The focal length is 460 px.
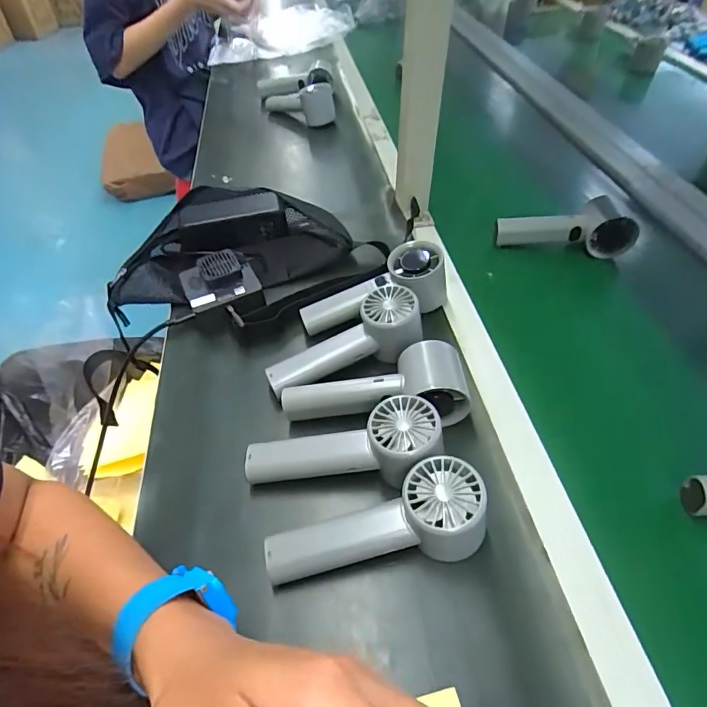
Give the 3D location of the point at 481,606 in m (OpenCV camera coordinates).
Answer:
(0.088, 0.174, 0.315)

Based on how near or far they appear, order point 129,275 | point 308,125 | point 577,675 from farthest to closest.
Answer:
point 308,125
point 129,275
point 577,675

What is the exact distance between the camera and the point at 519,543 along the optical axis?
0.331 meters

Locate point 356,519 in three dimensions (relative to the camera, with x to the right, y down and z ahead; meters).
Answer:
(0.002, 0.117, 0.325)

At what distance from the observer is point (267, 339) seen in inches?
19.64

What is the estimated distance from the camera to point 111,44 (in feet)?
3.435

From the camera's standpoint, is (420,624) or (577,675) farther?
(420,624)

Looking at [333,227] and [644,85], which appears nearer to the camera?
[333,227]

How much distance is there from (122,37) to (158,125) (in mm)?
241

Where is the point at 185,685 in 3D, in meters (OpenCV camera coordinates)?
(-0.063, 0.124, 0.171)

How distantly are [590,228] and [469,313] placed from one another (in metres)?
0.211

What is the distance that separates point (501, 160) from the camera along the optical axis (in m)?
1.130

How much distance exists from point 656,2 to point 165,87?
54.55 inches

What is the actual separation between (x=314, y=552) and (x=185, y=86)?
126.2 cm

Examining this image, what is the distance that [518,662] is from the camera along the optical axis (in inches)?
11.54

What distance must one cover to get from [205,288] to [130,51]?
3.039 ft

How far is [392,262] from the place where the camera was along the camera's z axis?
483mm

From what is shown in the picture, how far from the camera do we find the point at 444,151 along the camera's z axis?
115.8 cm

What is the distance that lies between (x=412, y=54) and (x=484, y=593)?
614mm

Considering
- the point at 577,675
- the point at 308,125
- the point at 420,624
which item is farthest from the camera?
the point at 308,125

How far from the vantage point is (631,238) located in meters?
0.546

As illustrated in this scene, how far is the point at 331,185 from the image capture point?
32.17 inches
